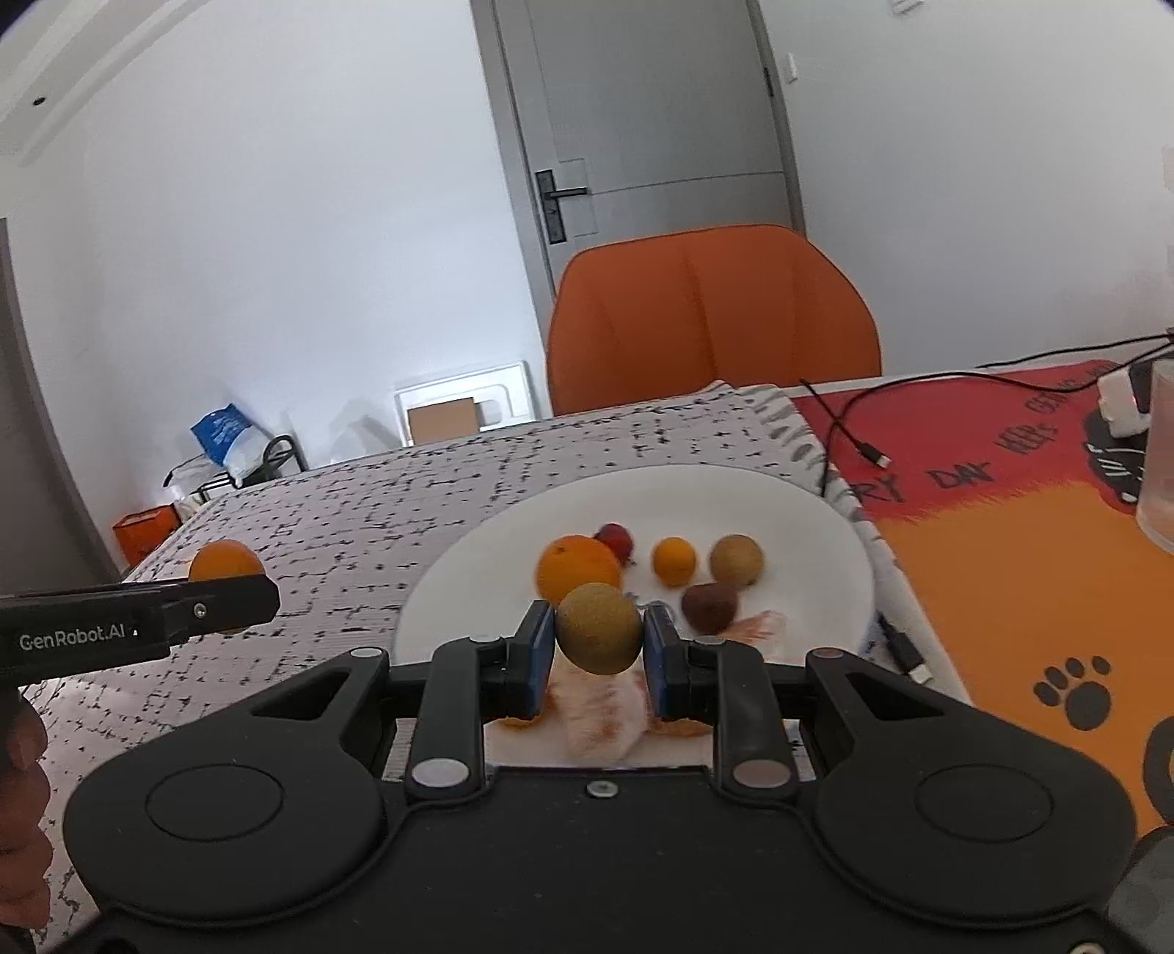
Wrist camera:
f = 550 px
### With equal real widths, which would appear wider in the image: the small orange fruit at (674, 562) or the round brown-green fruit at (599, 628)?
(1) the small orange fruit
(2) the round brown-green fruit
2

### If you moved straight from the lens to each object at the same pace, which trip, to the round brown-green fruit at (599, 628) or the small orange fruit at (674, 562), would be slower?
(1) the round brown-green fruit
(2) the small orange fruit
2

